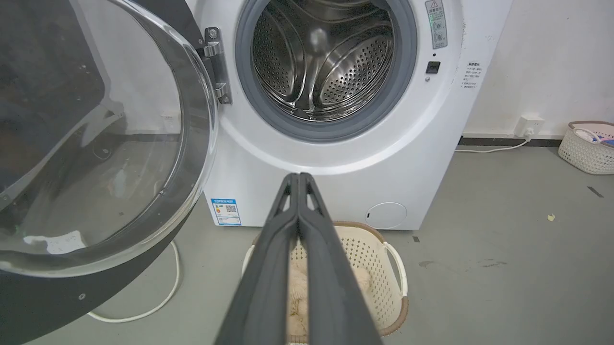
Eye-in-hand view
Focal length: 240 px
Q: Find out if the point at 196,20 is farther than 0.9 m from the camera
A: no
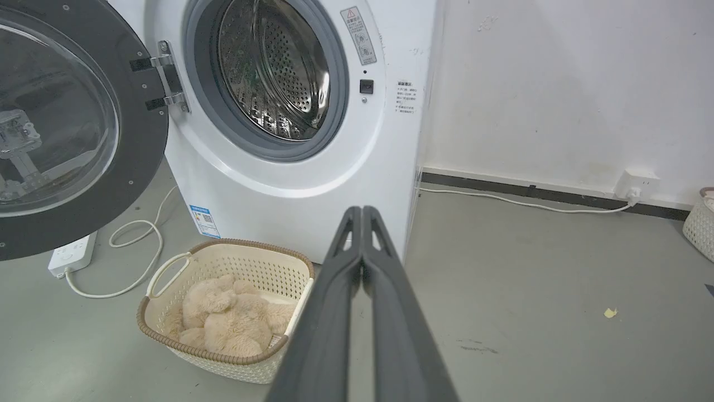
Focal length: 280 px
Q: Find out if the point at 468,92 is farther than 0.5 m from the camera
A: yes
